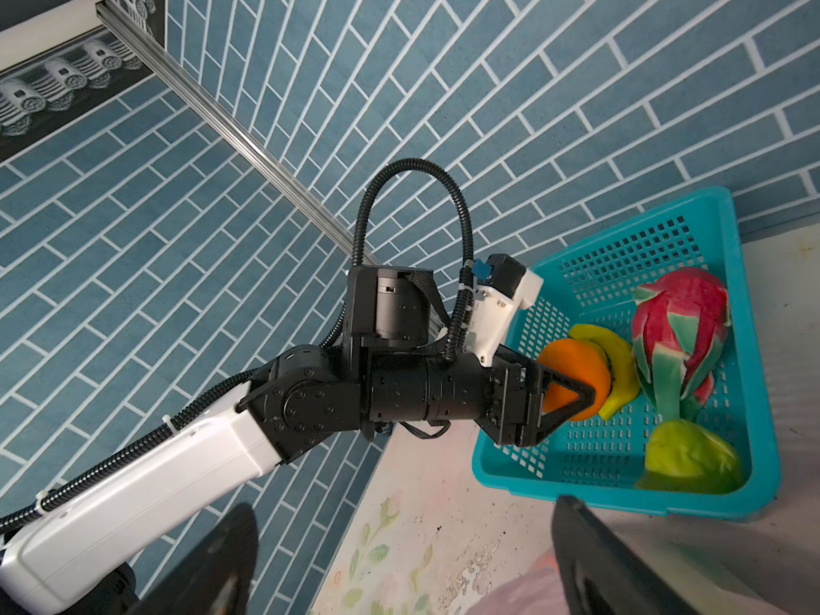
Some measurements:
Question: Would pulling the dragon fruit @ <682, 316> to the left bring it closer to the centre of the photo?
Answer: yes

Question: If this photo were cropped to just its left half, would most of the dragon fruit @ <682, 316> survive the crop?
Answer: no

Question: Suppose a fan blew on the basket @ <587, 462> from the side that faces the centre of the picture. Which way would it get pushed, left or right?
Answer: right

